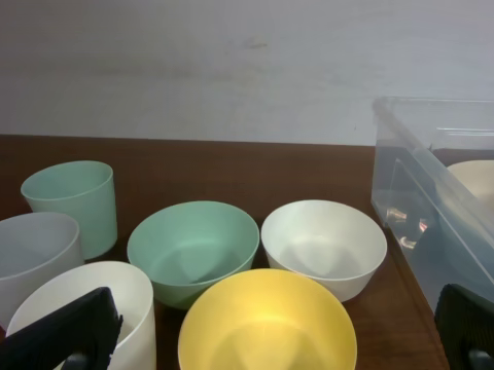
Q1. Keeping the camera still, which direction would the white cup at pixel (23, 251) have to move to be centred left-to-right in the image? Answer left or right. Answer in JSON.
A1. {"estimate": "right"}

Q2. Is the yellow bowl at pixel (267, 323) beyond a 100mm straight-line reach from the fingertips of the gripper? Answer in JSON.
A2. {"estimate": true}

Q3. Toward which side edge of the image should the white bowl at pixel (324, 242) be moved to line up with the gripper? Answer in JSON.
A3. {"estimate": "left"}

Q4. In this photo, which way must the white bowl at pixel (324, 242) travel vertically to reach the yellow bowl at pixel (267, 323): up or down? Answer in JSON.
A4. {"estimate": "down"}

